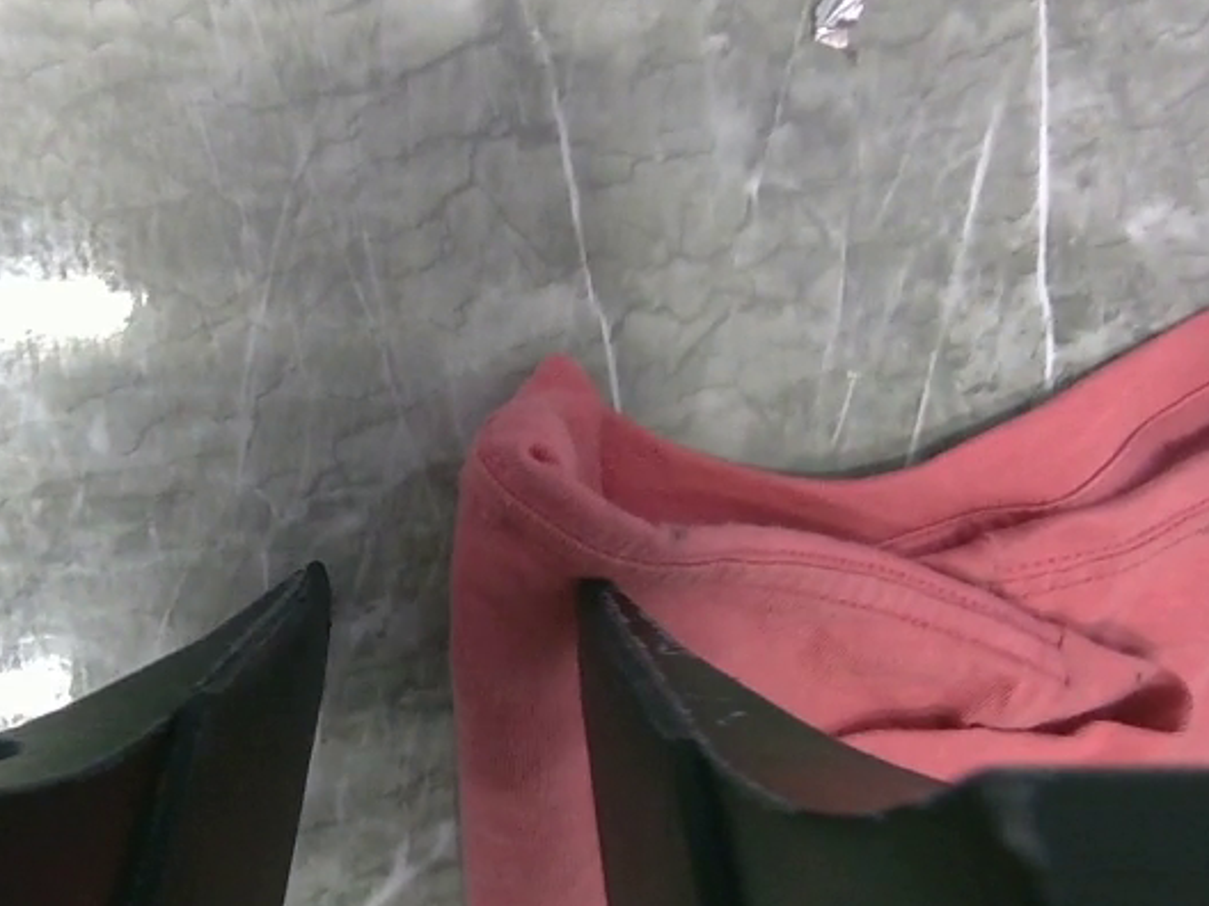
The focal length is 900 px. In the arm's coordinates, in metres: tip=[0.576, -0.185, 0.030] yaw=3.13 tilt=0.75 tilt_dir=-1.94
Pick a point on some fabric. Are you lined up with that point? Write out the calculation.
Fabric: pixel (990, 605)
Going straight down, the gripper lands at: (446, 587)
Offset right in the picture: about 0.109 m
Offset up in the picture: about -0.010 m
Picture right, in the arm's axes = (cos(yaw), sin(yaw)) = (cos(3.13), sin(3.13)) = (-1.000, 0.012)
Picture up, in the arm's axes = (-sin(yaw), cos(yaw)) = (-0.012, -1.000)
Move = offset right * picture right + offset up * picture up = 0.109 * (-1.000, 0.012) + (-0.010) * (-0.012, -1.000) = (-0.109, 0.011) m
New position = tip + move = (0.576, -0.185) + (-0.109, 0.011) = (0.467, -0.174) m
Distance to move = sqrt((-0.109)^2 + 0.011^2) = 0.110 m
Lined up (within 0.02 m)? 0.110 >= 0.02, so no
